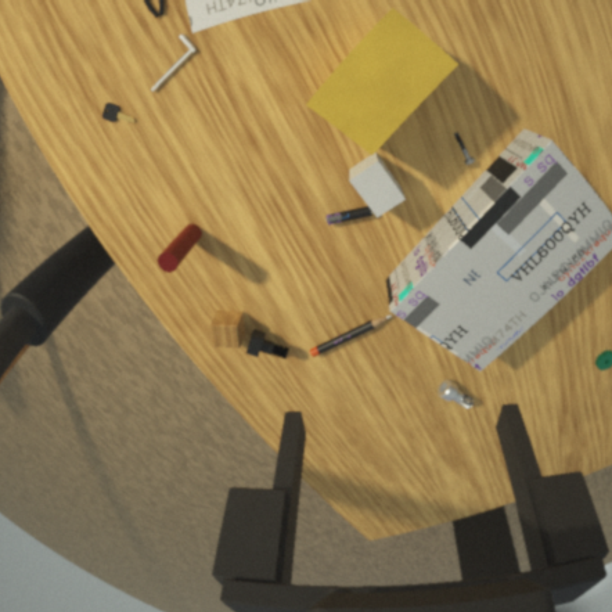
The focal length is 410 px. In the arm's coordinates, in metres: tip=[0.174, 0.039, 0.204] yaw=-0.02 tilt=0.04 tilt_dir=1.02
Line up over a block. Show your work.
Block: at (375, 184)
Spot straight below the gripper: (371, 190)
Gap right in the picture ≈ 0.004 m
Gap up in the picture ≈ 0.006 m
Picture right, in the arm's axes = (cos(yaw), sin(yaw)) = (cos(-0.02), sin(-0.02)) = (1.000, -0.020)
Picture up, in the arm's axes = (-sin(yaw), cos(yaw)) = (0.020, 1.000)
Move = gap right * picture right + gap up * picture up = 0.004 * (1.000, -0.020) + 0.006 * (0.020, 1.000) = (0.004, 0.006) m
New position = tip + move = (0.174, 0.039) + (0.004, 0.006) = (0.178, 0.045) m
Length of the move = sqrt(0.004^2 + 0.006^2) = 0.007 m
Lined up already (within 0.02 m)? 0.007 < 0.02, so yes
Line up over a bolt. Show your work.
Bolt: at (464, 150)
Spot straight below the gripper: (371, 190)
Gap right in the picture ≈ 0.088 m
Gap up in the picture ≈ 0.030 m
Picture right, in the arm's axes = (cos(yaw), sin(yaw)) = (cos(-0.02), sin(-0.02)) = (1.000, -0.020)
Picture up, in the arm's axes = (-sin(yaw), cos(yaw)) = (0.020, 1.000)
Move = gap right * picture right + gap up * picture up = 0.088 * (1.000, -0.020) + 0.030 * (0.020, 1.000) = (0.089, 0.028) m
New position = tip + move = (0.174, 0.039) + (0.089, 0.028) = (0.263, 0.067) m
Length of the move = sqrt(0.089^2 + 0.028^2) = 0.093 m
Lined up already (within 0.02 m)? 0.093 >= 0.02, so no
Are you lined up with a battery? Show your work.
Battery: at (349, 215)
Spot straight below the gripper: (371, 190)
Gap right in the picture ≈ -0.020 m
Gap up in the picture ≈ -0.032 m
Picture right, in the arm's axes = (cos(yaw), sin(yaw)) = (cos(-0.02), sin(-0.02)) = (1.000, -0.020)
Picture up, in the arm's axes = (-sin(yaw), cos(yaw)) = (0.020, 1.000)
Move = gap right * picture right + gap up * picture up = -0.020 * (1.000, -0.020) + (-0.032) * (0.020, 1.000) = (-0.021, -0.032) m
New position = tip + move = (0.174, 0.039) + (-0.021, -0.032) = (0.153, 0.007) m
Length of the move = sqrt((-0.021)^2 + (-0.032)^2) = 0.038 m
Lined up (within 0.02 m)? 0.038 >= 0.02, so no
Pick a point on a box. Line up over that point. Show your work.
Box: at (504, 252)
Spot straight below the gripper: (371, 190)
Gap right in the picture ≈ 0.118 m
Gap up in the picture ≈ -0.051 m
Picture right, in the arm's axes = (cos(yaw), sin(yaw)) = (cos(-0.02), sin(-0.02)) = (1.000, -0.020)
Picture up, in the arm's axes = (-sin(yaw), cos(yaw)) = (0.020, 1.000)
Move = gap right * picture right + gap up * picture up = 0.118 * (1.000, -0.020) + (-0.051) * (0.020, 1.000) = (0.117, -0.053) m
New position = tip + move = (0.174, 0.039) + (0.117, -0.053) = (0.291, -0.014) m
Length of the move = sqrt(0.117^2 + (-0.053)^2) = 0.128 m
Lined up already (within 0.02 m)? 0.128 >= 0.02, so no
